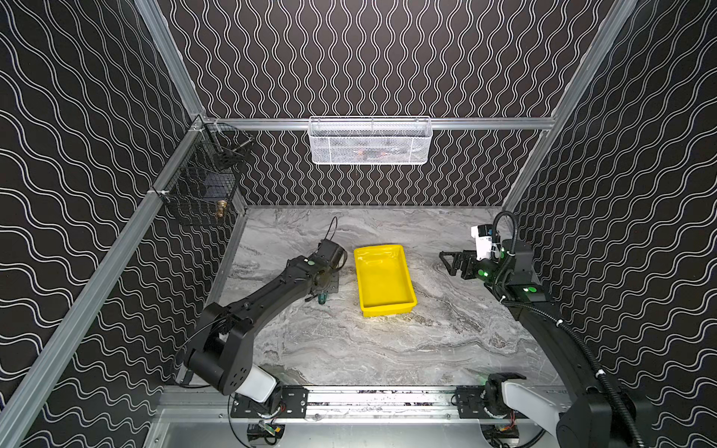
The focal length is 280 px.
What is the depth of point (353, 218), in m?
1.200
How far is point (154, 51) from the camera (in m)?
0.751
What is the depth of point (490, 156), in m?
1.076
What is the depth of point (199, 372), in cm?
44.8
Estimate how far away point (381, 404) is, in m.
0.768
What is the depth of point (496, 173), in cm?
113.3
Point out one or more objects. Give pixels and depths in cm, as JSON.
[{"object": "aluminium left side rail", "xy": [136, 242], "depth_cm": 63.7}, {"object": "black wire basket", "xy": [204, 182], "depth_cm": 93.0}, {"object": "aluminium horizontal back rail", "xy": [208, 124], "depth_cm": 92.6}, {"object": "aluminium left corner post", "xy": [157, 25], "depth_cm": 72.2}, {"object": "aluminium frame corner post", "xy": [598, 40], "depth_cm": 76.2}]
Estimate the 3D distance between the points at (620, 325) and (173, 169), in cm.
124.8
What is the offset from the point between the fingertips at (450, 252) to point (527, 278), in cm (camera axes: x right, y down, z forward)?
10.7, 4.6, -19.6
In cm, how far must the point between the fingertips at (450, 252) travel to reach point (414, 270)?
24.0
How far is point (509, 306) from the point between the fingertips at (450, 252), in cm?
25.3
